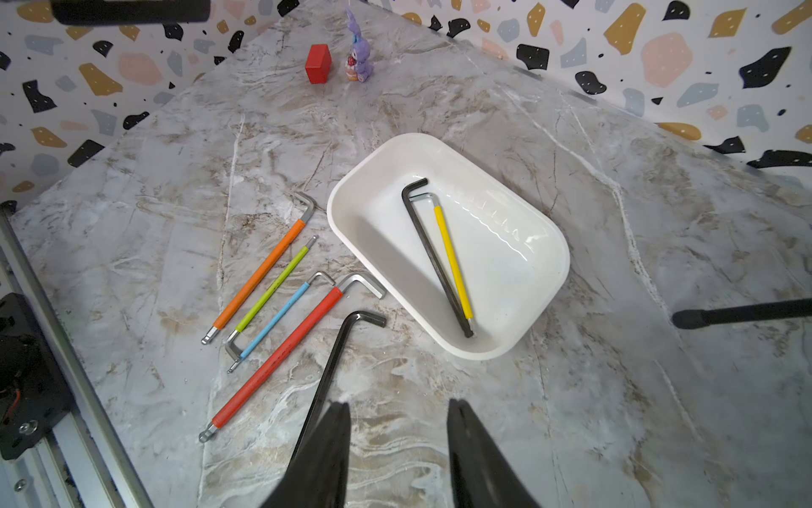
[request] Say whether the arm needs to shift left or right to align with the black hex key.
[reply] Right
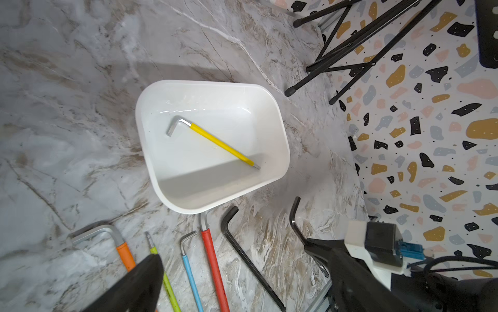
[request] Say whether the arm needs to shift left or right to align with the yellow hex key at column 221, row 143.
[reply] Left
